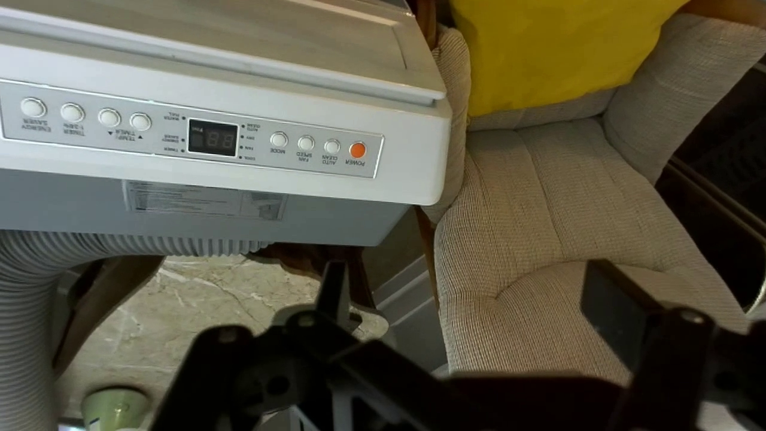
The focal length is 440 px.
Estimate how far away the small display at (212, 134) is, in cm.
39.9
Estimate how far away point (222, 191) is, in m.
0.45
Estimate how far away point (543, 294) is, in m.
0.78
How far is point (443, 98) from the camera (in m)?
0.45
